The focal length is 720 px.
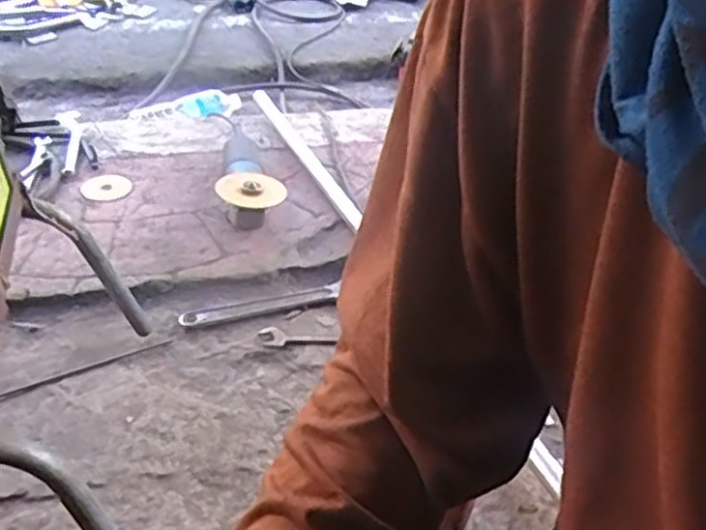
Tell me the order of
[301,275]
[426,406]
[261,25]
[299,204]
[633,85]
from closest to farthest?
1. [633,85]
2. [426,406]
3. [301,275]
4. [299,204]
5. [261,25]

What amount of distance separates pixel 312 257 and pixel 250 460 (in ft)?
1.152

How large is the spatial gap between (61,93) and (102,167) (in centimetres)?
64.9

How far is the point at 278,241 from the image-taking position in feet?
3.511

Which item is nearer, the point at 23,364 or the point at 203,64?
the point at 23,364

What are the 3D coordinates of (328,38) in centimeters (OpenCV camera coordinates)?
(-7.0, -64.5, 205.9)

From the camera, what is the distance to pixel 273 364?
890 mm

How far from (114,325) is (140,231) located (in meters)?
0.177

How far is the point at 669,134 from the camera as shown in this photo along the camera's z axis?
0.569ft

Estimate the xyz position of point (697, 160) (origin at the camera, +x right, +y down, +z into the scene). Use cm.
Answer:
(8.1, -2.5, 16.9)

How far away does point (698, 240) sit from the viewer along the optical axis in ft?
0.565

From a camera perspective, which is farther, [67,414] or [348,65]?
[348,65]

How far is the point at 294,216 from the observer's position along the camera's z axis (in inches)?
44.05

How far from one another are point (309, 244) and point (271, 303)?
128 mm

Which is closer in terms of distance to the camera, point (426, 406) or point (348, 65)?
point (426, 406)

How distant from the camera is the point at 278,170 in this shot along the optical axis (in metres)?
1.225

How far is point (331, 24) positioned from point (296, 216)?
1.182m

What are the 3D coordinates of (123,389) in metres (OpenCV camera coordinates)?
(-0.268, 0.145, 0.844)

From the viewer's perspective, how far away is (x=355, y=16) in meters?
2.177

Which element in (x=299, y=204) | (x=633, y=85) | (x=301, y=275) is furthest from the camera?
(x=299, y=204)

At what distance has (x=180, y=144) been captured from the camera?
1278 millimetres

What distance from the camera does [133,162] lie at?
1217 mm

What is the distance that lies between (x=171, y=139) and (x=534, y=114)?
1120mm
